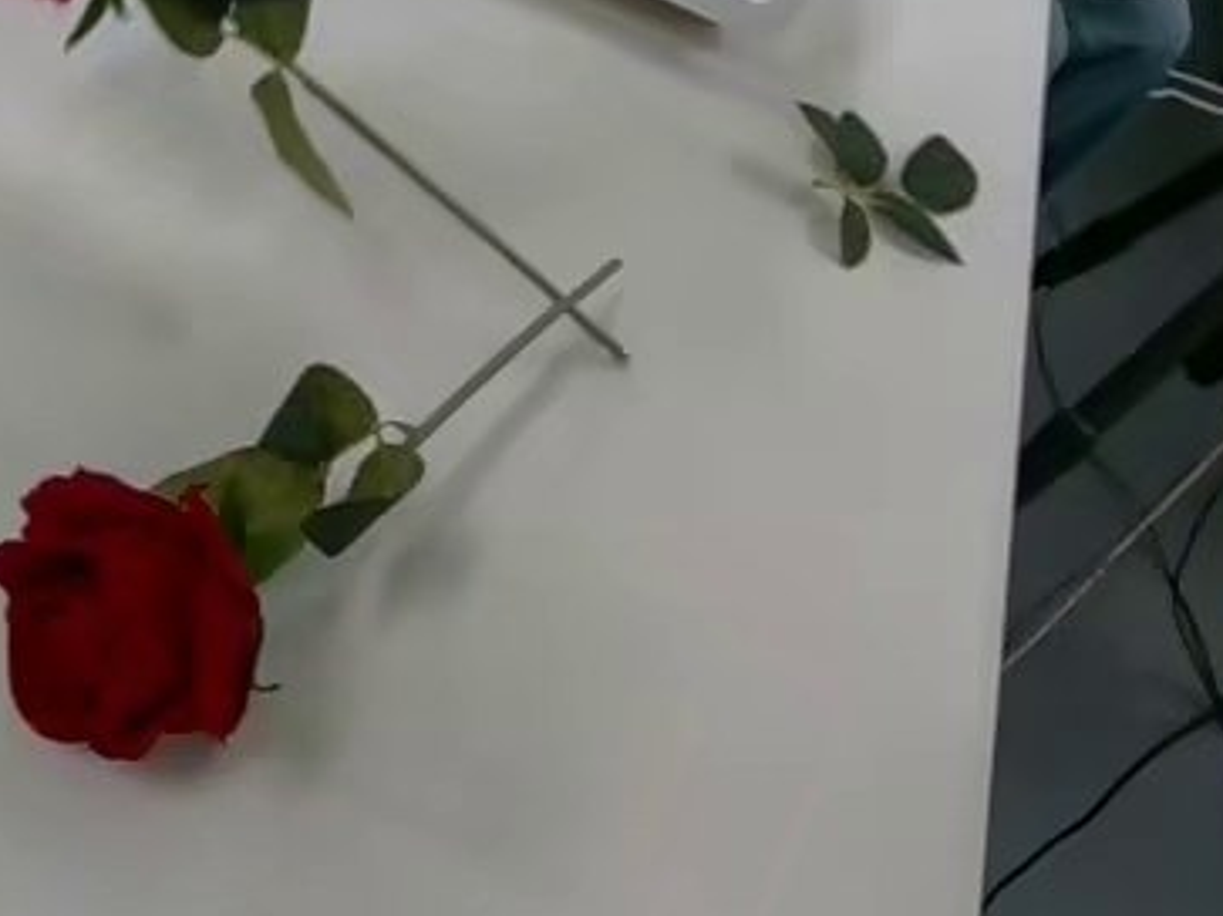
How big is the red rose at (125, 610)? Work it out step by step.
Physical size ≈ 7.4 cm
Edges: (91, 472), (158, 740)
Apparent size = √((158 − 91)² + (740 − 472)²) = 276 px
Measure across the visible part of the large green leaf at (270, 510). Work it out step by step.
Physical size ≈ 3.9 cm
Edges: (213, 458), (305, 542)
Apparent size = √((305 − 213)² + (542 − 458)²) = 125 px
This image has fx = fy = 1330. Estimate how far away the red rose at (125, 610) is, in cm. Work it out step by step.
Depth = focal length × physical size ÷ apparent size = 1330 × 7.4 ÷ 276 = 35.7 cm
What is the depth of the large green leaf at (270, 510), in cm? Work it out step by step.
Depth = focal length × physical size ÷ apparent size = 1330 × 3.9 ÷ 125 = 41.5 cm
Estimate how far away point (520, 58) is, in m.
0.673
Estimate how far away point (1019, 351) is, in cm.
67.7
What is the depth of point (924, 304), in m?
0.671
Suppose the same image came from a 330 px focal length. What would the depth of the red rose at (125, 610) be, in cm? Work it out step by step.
Depth = focal length × physical size ÷ apparent size = 330 × 7.4 ÷ 276 = 8.8 cm
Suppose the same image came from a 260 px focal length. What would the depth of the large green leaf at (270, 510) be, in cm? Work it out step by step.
Depth = focal length × physical size ÷ apparent size = 260 × 3.9 ÷ 125 = 8.1 cm
